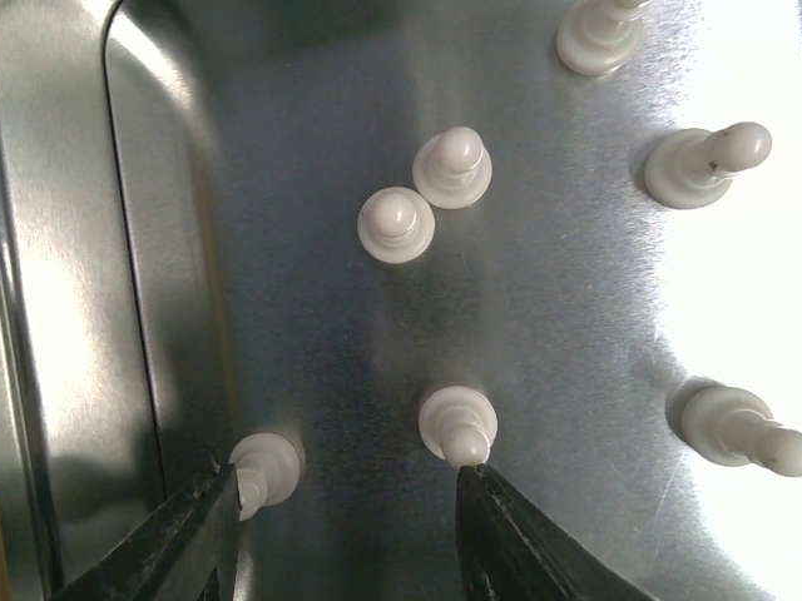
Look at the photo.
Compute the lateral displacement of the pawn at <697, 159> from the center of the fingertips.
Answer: 6.5 cm right
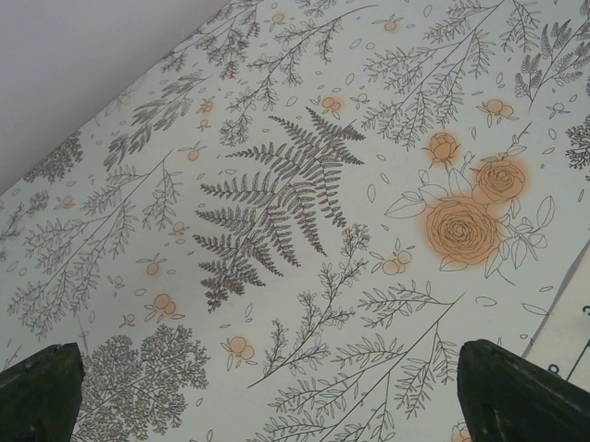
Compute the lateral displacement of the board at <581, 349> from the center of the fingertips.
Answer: 16.5 cm right
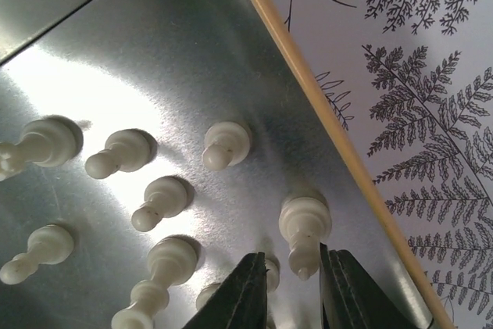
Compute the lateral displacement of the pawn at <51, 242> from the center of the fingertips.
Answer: 9.7 cm left
